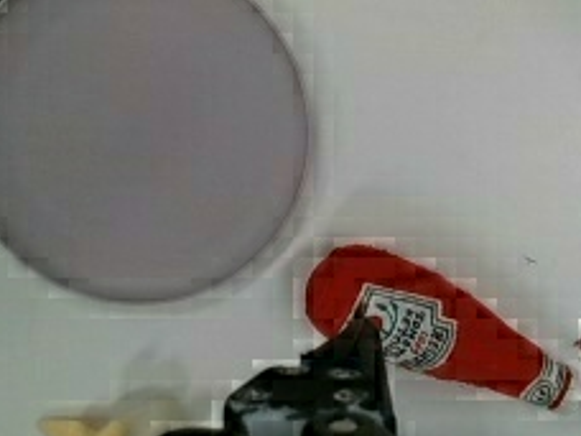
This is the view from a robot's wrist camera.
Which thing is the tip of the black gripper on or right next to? The gripper's tip is at the label of the red ketchup bottle.
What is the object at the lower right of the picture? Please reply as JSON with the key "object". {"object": "red ketchup bottle"}
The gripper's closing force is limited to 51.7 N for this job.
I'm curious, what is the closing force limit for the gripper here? 51.7 N
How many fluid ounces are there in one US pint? 16 US fluid ounces
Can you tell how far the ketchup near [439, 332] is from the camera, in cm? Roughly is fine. It's roughly 53 cm from the lens.
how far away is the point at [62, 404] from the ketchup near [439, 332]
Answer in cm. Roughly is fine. Around 27 cm.
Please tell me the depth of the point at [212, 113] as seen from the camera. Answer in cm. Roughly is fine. The point at [212, 113] sits about 55 cm away.
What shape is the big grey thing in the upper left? It is round, like a flat disc.
